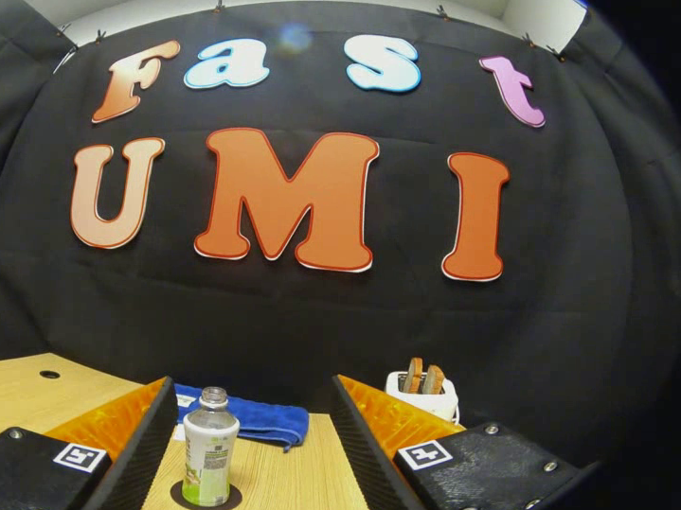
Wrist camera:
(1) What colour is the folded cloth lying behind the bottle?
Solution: The folded cloth is blue.
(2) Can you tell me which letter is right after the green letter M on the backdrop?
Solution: The letter I, but the M is orange, not green
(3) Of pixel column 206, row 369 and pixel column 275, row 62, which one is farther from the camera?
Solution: pixel column 275, row 62
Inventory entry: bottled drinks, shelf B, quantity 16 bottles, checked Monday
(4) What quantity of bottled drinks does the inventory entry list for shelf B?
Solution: 16 bottles
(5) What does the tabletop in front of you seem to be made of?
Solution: Wood or wood laminate
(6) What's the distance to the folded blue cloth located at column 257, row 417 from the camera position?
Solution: 50.3 cm
